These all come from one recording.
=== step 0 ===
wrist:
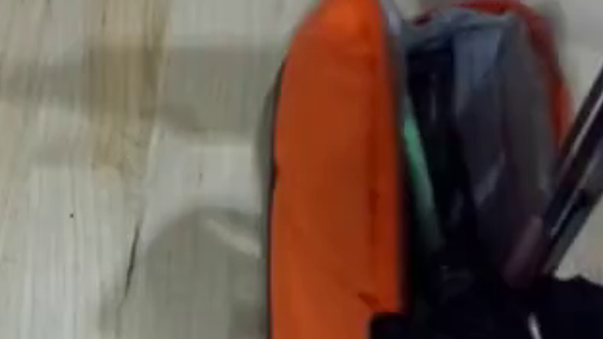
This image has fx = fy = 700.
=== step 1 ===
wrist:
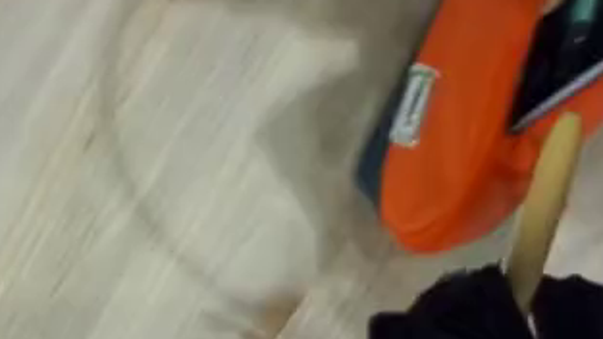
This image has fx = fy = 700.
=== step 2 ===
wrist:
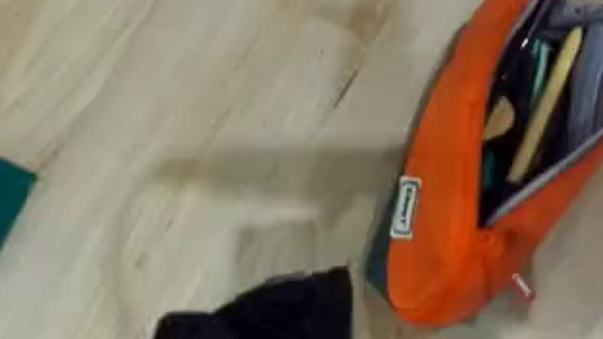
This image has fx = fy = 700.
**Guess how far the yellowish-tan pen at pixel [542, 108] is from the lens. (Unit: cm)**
Close to 42.7 cm.

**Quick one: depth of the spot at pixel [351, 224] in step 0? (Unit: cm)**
22.2 cm.

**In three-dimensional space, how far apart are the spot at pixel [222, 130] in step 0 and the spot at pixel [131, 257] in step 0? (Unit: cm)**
Approximately 6.6 cm.

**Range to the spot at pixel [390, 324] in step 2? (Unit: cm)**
The camera is 45.4 cm from the spot at pixel [390, 324] in step 2.

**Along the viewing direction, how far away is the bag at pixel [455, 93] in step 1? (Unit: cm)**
It's roughly 30.6 cm from the lens.

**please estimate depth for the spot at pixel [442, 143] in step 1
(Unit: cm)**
The camera is 31.0 cm from the spot at pixel [442, 143] in step 1.

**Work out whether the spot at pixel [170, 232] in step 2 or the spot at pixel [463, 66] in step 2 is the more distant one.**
The farther one is the spot at pixel [170, 232] in step 2.

